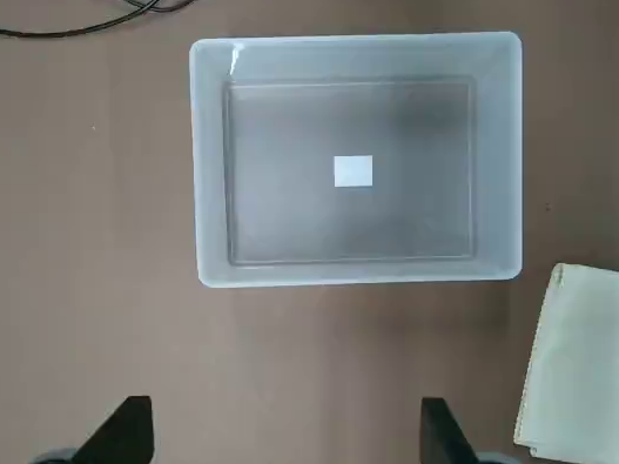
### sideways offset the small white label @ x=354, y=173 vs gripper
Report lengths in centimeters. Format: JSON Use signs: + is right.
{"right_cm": 5}

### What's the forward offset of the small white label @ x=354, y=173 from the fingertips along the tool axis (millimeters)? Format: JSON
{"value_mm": 409}

